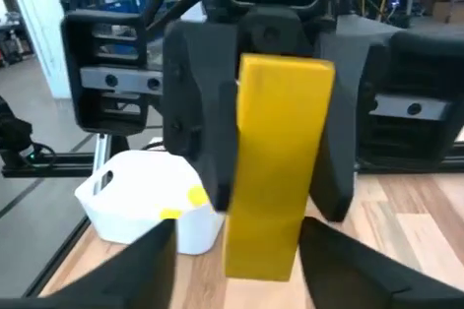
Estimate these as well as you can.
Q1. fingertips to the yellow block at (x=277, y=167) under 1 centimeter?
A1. no

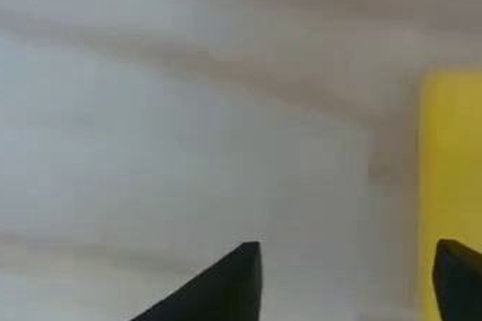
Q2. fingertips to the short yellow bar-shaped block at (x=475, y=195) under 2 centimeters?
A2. no

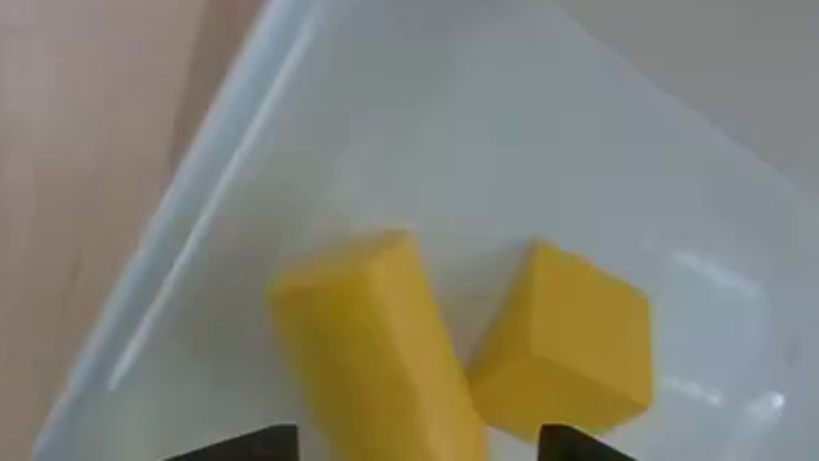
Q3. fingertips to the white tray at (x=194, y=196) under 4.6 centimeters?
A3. no

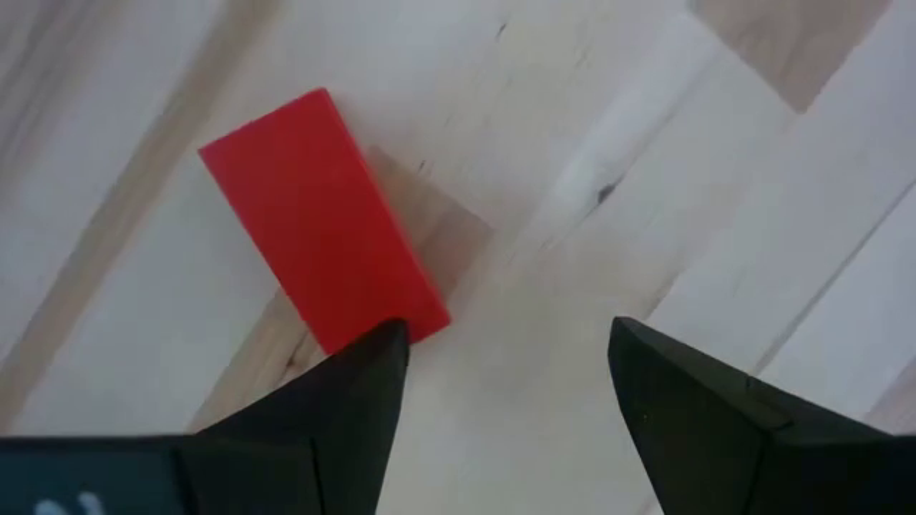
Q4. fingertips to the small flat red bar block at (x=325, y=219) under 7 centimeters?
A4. yes

